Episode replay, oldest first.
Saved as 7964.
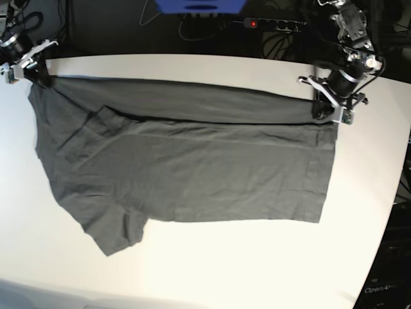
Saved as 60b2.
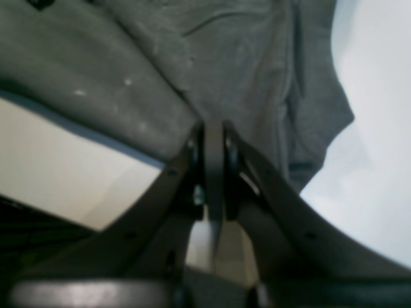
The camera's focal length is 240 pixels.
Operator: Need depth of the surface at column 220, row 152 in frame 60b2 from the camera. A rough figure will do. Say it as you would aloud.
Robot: Four inches
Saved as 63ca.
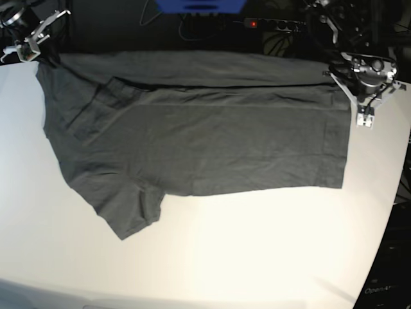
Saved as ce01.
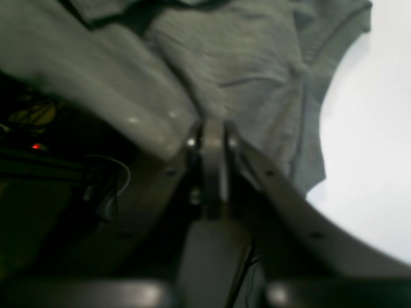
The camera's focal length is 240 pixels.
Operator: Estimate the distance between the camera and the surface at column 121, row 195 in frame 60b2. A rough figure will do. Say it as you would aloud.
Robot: Five inches
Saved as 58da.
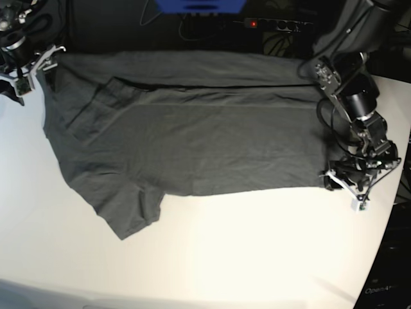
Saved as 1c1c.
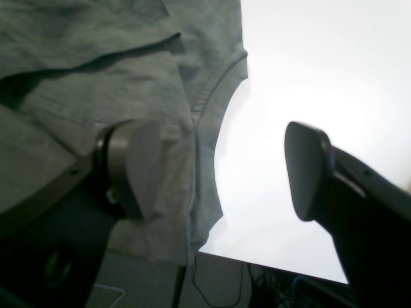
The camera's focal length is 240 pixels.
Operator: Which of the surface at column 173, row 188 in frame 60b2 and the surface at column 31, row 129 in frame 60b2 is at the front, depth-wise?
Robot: The surface at column 173, row 188 in frame 60b2
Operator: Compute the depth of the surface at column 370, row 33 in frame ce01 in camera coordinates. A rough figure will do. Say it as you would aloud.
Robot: Eight inches
